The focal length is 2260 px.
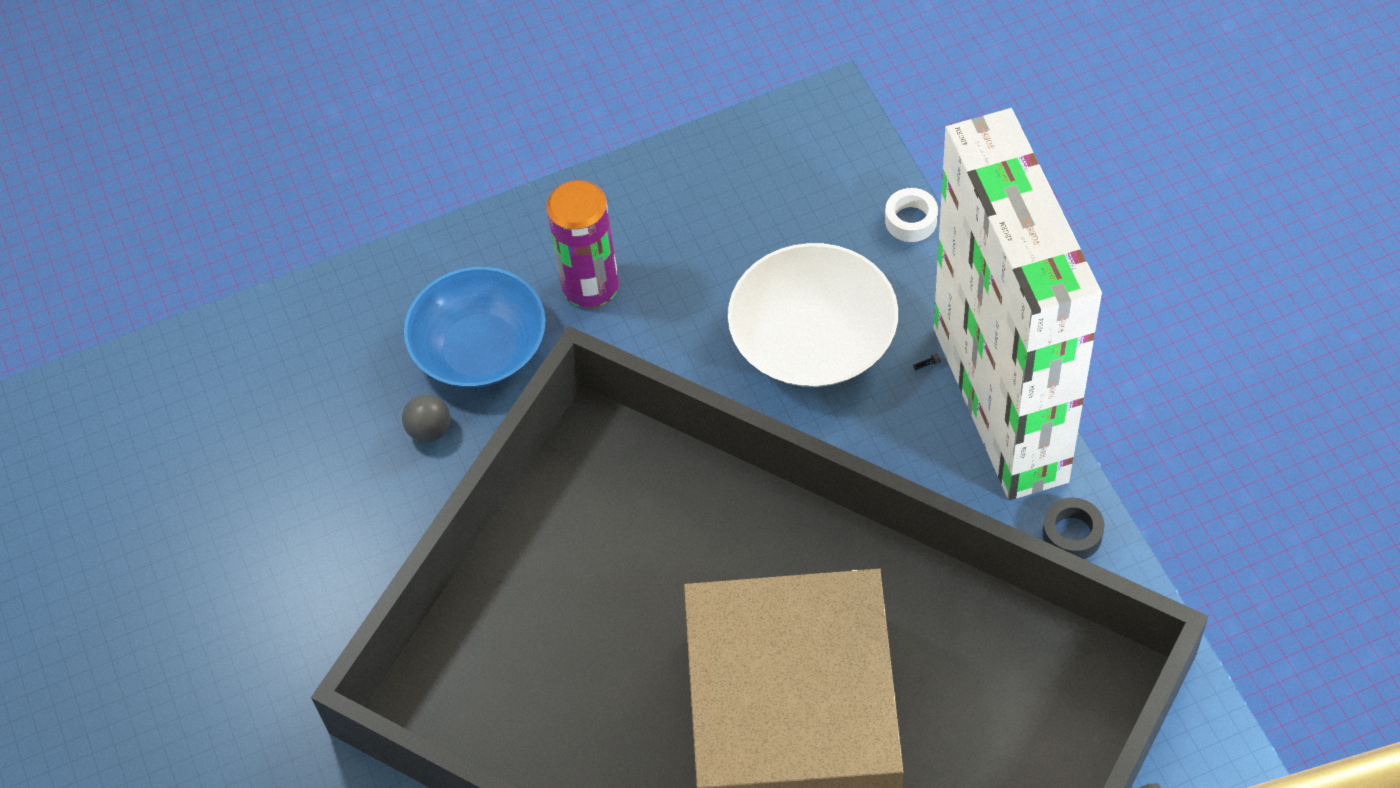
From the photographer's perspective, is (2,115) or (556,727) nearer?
(556,727)

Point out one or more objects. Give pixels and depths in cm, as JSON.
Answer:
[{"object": "ball", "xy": [426, 418], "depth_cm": 198.2}, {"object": "box", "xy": [1013, 303], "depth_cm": 174.5}]

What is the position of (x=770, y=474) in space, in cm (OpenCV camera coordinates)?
(6.2, 7.0, 197.5)

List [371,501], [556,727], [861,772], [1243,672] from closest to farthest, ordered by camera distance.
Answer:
[861,772], [556,727], [371,501], [1243,672]

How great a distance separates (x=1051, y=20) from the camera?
131.77 inches

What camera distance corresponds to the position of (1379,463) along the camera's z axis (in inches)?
115.45

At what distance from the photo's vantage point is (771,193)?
213.6 cm

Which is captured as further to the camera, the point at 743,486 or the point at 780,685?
the point at 743,486

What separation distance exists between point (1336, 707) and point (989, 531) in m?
1.090

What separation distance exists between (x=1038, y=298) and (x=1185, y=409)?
134.6cm

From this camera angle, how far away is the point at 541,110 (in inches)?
130.43

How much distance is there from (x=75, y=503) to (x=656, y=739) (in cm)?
57.1

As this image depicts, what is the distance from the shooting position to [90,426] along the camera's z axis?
2.044m

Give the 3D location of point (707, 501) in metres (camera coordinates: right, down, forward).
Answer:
(0.007, 0.093, 1.965)

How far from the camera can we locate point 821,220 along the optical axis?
2117 mm

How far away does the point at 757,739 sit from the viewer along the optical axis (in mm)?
1752

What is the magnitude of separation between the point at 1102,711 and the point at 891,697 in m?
0.197

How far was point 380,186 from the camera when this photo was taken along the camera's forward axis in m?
3.257
